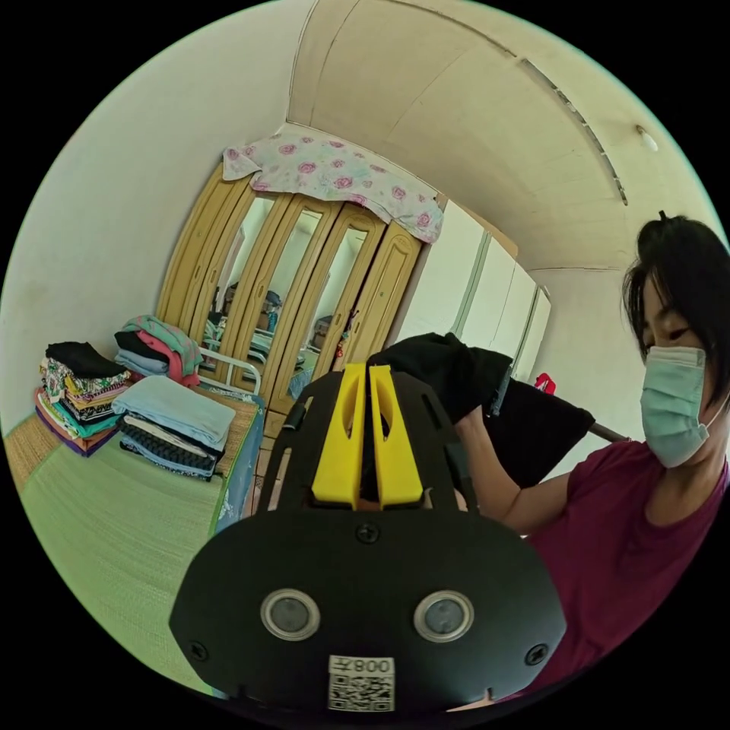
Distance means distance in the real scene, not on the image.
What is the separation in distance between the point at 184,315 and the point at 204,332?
26.2 centimetres

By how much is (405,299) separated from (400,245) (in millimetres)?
564

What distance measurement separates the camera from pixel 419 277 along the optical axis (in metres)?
1.969

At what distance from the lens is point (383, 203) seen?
5.171ft

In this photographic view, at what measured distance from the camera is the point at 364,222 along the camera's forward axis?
173.2cm

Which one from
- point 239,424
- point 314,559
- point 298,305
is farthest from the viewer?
point 298,305

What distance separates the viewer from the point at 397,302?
2.087m

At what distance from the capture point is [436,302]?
2.072 meters

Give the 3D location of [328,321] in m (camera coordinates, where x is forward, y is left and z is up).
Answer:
(1.961, 0.373, 0.484)

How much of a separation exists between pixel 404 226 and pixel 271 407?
2.180 m

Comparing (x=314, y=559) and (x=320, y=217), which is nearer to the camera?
(x=314, y=559)

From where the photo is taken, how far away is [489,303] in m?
2.231

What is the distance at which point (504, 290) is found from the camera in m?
2.240

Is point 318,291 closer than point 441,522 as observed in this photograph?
No

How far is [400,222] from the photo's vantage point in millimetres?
1769

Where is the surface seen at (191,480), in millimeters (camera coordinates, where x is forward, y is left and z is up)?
(643, 747, -452)

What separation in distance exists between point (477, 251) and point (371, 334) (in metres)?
1.562

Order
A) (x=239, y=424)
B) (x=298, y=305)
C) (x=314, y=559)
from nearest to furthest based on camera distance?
(x=314, y=559) < (x=239, y=424) < (x=298, y=305)

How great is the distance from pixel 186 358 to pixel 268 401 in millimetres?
842

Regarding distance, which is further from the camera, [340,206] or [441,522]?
[340,206]

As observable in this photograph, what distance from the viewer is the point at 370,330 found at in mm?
2067

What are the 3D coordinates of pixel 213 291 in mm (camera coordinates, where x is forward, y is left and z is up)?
(1506, 1363, 710)

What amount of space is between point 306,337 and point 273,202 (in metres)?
1.354
